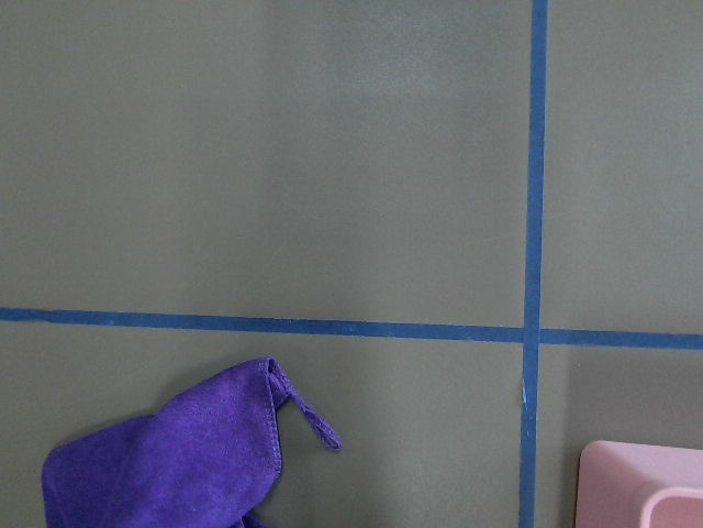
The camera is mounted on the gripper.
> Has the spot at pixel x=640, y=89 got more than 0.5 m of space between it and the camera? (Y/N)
N
